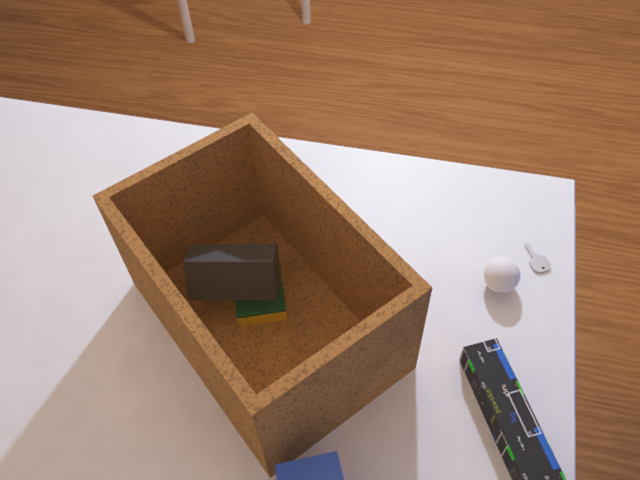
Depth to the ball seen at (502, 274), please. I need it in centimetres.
76.4 cm.
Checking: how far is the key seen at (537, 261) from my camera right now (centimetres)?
81.6 cm.
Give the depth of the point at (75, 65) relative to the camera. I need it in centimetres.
203.9 cm.
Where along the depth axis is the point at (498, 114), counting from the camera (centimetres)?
185.8 cm.
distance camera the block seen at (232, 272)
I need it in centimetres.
72.9 cm.
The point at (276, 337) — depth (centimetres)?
76.4 cm.
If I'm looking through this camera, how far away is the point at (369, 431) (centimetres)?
69.8 cm.
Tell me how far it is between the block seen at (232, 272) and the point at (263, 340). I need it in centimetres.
9.3 cm.
